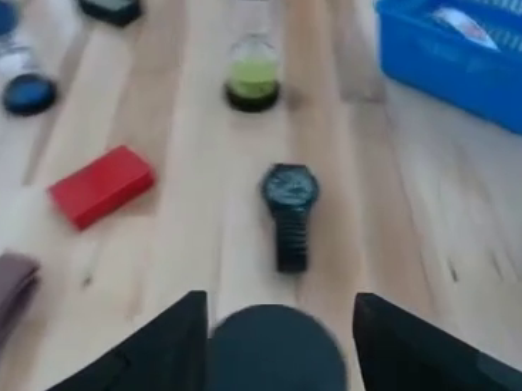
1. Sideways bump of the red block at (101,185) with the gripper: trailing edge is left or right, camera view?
right
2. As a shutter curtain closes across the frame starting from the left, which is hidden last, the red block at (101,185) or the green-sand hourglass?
the green-sand hourglass
